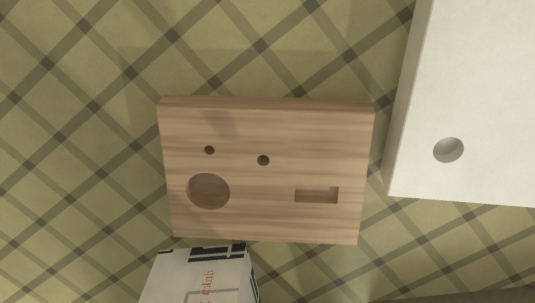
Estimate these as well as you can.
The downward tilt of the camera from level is 60°.
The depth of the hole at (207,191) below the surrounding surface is 0.4 inches.
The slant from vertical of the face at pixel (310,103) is 0°.
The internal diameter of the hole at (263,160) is 0.2 inches.
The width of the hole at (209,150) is 0.2 inches.
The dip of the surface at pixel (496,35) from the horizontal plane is 0°.
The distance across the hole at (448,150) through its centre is 0.4 inches.
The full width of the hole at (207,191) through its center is 0.8 inches.
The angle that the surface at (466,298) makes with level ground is 90°.
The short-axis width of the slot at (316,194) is 0.4 inches.
